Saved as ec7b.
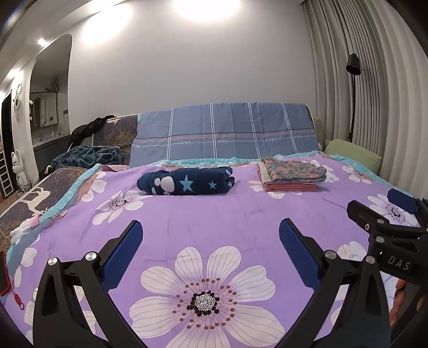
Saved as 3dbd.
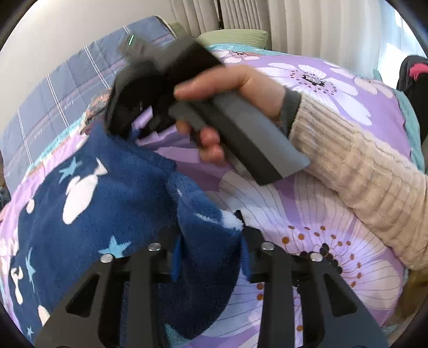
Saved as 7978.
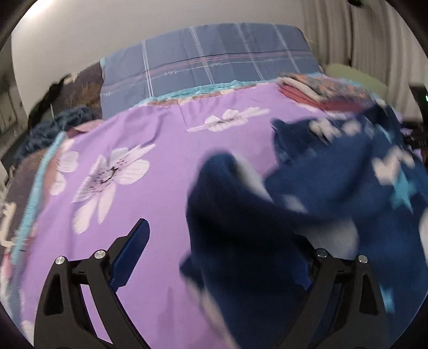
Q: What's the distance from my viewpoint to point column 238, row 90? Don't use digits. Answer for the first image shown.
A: One thousand three hundred one millimetres.
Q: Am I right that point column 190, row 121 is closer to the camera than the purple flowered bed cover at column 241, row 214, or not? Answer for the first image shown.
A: No.
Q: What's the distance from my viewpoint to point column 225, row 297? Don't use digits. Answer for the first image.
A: Two hundred three millimetres.
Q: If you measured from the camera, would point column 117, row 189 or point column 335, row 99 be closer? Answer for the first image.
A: Point column 117, row 189.
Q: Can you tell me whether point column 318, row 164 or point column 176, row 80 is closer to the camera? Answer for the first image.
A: Point column 318, row 164.
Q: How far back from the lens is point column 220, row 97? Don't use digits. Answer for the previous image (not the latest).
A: One hundred twenty-eight millimetres.
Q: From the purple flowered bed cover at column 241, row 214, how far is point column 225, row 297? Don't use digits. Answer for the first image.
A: Two hundred thirty-four millimetres.
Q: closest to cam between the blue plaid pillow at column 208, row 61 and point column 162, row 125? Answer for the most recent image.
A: Point column 162, row 125.
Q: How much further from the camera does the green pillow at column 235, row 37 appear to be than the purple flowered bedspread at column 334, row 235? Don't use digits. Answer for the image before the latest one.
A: Five hundred ninety-eight millimetres.
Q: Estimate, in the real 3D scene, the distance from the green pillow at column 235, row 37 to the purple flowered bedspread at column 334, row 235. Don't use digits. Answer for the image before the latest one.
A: One thousand fifty-one millimetres.
